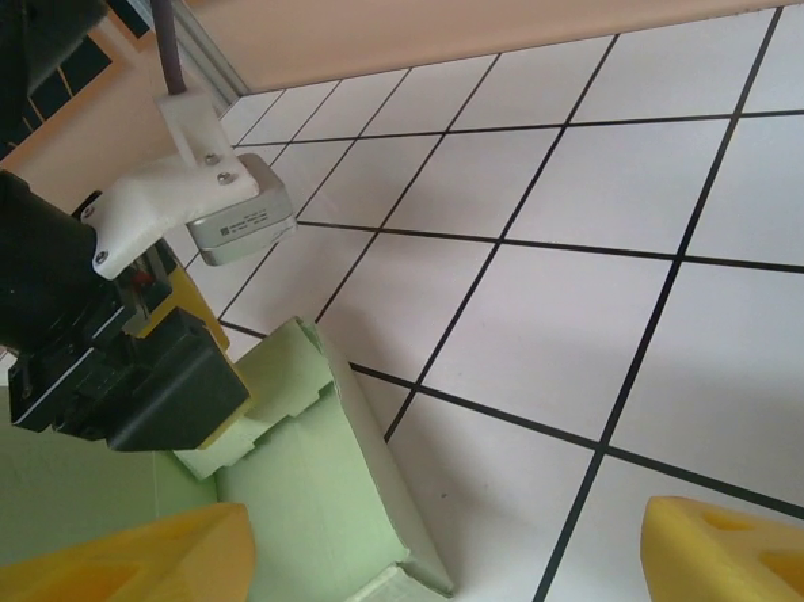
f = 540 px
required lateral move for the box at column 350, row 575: Left.
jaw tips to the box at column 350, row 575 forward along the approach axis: 9.1cm.
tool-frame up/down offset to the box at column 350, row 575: 12.5cm down.
